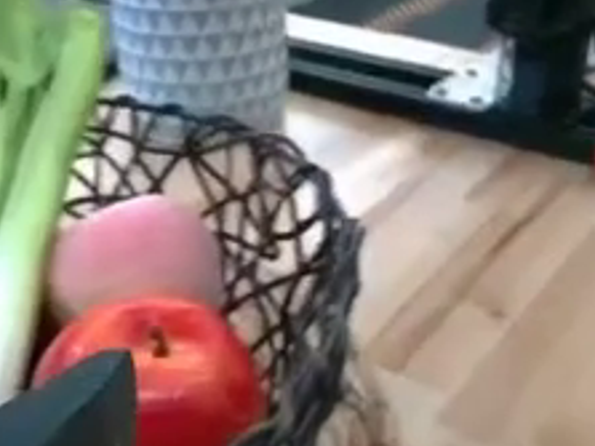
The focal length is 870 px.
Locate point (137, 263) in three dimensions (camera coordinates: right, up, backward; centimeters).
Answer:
(-6.3, -1.6, -34.3)

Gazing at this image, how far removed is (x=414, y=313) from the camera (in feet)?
1.53

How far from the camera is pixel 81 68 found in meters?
0.42

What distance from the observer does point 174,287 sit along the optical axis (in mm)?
342

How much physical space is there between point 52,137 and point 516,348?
0.25 meters

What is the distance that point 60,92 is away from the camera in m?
0.40

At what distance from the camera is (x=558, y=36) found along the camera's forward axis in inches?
23.74

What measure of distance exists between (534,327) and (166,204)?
8.29 inches

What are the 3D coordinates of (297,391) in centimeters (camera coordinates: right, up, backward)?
(0.0, -4.9, -25.1)

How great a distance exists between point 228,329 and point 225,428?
0.121 ft

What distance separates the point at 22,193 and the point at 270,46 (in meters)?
0.32

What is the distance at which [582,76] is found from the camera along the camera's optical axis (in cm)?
63.2

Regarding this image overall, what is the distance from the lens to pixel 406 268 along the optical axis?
0.51 m

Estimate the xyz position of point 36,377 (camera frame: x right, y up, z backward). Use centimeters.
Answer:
(-9.1, -5.4, -29.9)

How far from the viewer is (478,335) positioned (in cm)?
44.8

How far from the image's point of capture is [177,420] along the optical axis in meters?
0.28

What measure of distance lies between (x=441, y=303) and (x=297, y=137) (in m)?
0.23

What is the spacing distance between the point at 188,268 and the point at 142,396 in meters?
0.08
